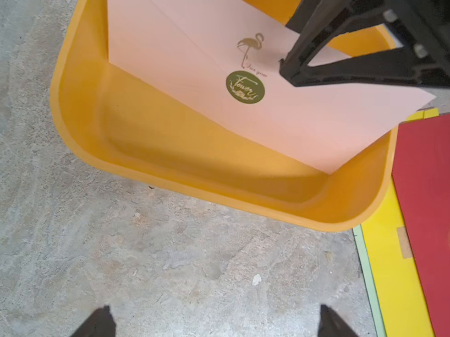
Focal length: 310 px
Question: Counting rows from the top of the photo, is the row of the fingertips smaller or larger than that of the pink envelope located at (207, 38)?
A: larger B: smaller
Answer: A

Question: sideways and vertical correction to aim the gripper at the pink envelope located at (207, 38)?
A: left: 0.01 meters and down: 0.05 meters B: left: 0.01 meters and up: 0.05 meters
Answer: B

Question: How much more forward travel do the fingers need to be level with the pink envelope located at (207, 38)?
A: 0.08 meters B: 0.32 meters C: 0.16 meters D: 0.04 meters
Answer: C

